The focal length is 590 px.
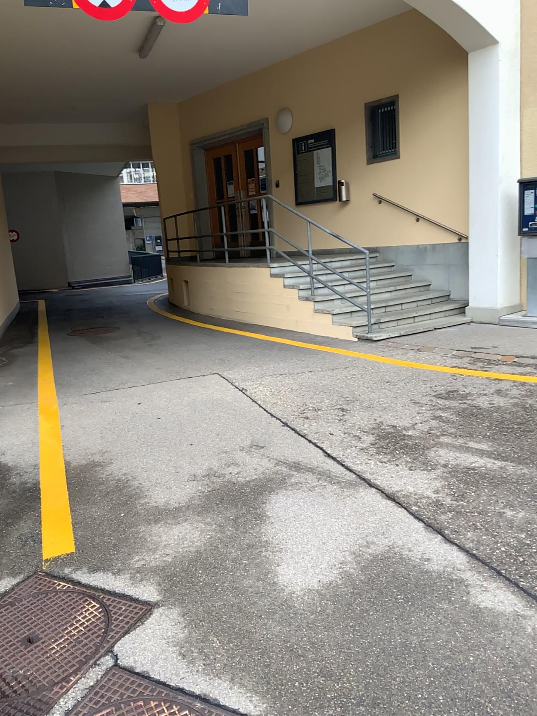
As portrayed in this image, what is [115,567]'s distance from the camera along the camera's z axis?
279 centimetres

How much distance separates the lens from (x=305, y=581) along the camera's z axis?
2.59 metres

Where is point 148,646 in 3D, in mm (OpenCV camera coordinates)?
(-452, 1124, 2258)

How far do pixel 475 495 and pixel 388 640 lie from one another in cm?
126

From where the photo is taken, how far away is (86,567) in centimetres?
281

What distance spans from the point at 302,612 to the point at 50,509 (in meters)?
1.28

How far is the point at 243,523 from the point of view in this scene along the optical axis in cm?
311

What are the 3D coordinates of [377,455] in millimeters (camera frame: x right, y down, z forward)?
(707, 678, 3812)

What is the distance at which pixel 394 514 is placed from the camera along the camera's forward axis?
3100mm

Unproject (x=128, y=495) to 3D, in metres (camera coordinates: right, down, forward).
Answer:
(-0.82, 0.85, 3.50)

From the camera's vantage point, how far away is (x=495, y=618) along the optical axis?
228 centimetres

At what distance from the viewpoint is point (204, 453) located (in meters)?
4.04

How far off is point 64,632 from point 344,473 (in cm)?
181

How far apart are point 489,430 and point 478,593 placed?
6.07 ft

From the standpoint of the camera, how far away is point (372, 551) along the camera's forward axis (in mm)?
2793

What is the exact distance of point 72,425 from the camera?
4.70 metres

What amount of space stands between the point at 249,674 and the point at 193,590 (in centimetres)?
56
